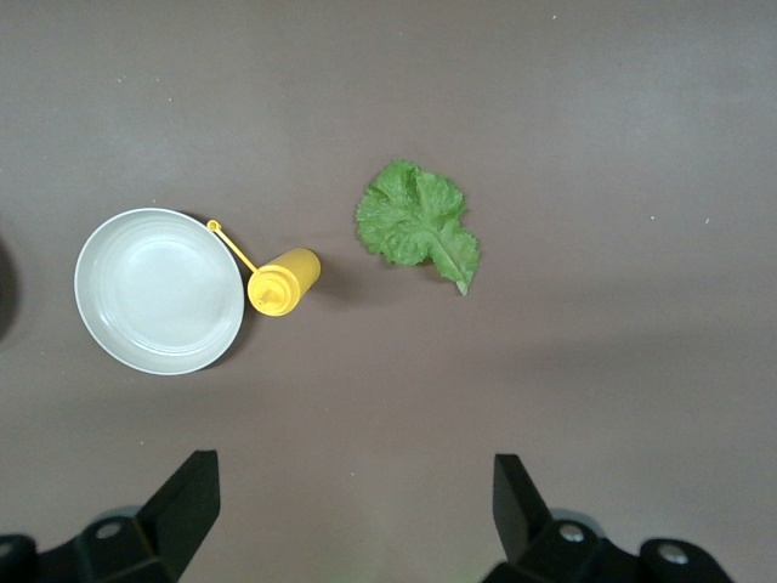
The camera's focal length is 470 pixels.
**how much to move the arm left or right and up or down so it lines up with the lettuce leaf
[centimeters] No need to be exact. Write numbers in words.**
four centimetres to the right / eleven centimetres up

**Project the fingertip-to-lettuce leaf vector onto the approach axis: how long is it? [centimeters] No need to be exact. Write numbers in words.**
thirty-eight centimetres

